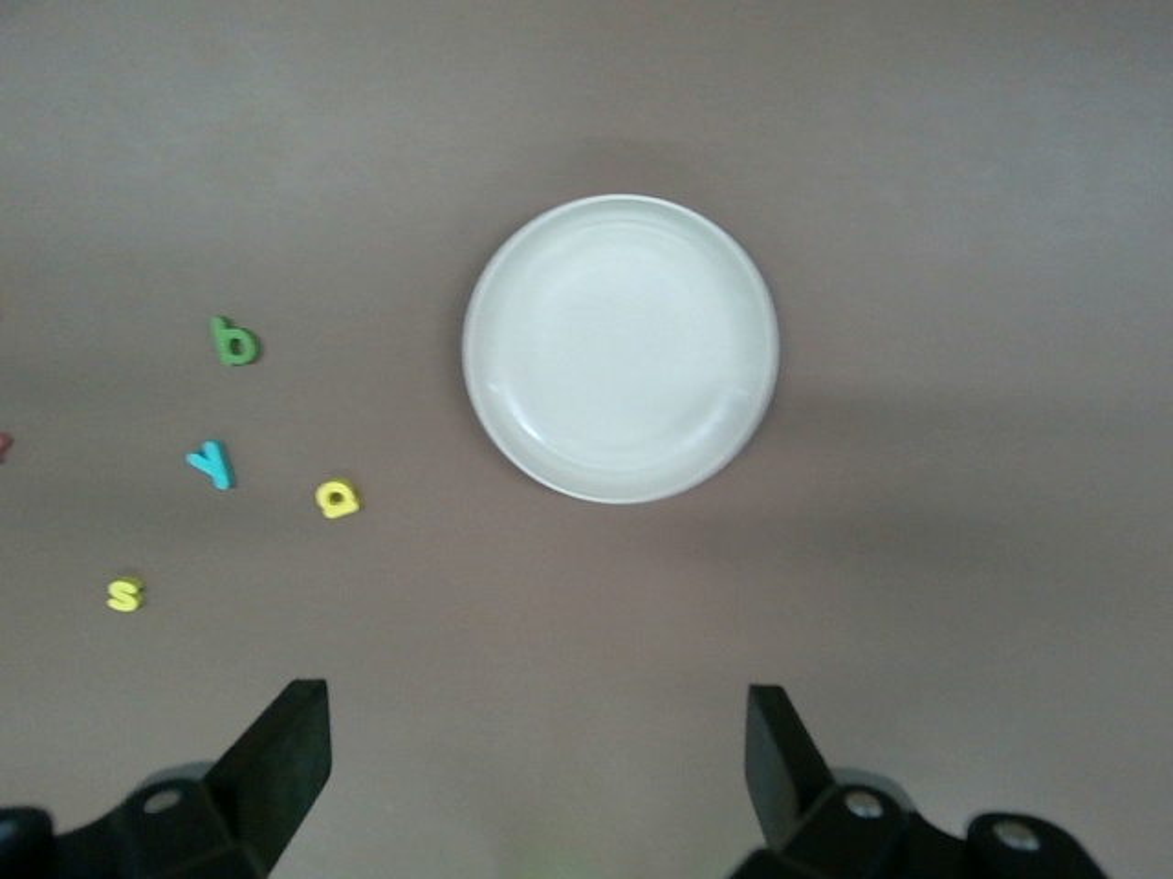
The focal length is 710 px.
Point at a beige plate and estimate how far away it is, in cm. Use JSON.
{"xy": [622, 347], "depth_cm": 47.2}
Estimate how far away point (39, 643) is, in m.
0.540
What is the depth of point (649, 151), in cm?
44.4
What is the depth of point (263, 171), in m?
0.447
